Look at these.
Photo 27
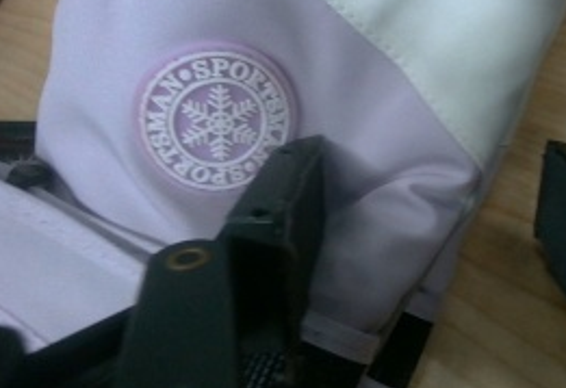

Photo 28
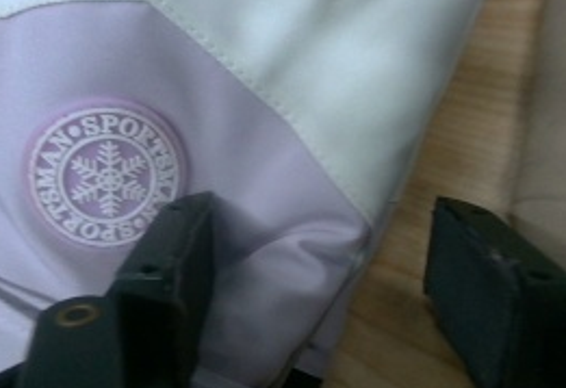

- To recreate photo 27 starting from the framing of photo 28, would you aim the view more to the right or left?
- left
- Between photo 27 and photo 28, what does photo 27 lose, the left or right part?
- right
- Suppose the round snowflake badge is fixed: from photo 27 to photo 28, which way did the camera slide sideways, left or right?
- right
